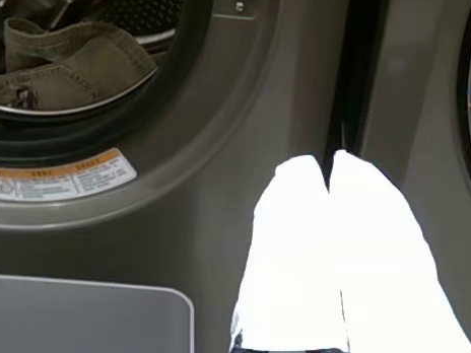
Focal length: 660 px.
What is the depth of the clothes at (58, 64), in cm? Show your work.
Actual size ≈ 9.9 cm
Edge pixels: (57, 110), (60, 29)
Size in the image = √((60 − 57)² + (110 − 29)²) = 81 px
Distance = focal length × actual size / size in the image = 660 × 9.9 / 81 = 80.7 cm
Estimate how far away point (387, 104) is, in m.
0.64
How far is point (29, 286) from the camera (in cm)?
66.4
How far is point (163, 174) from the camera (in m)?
0.72
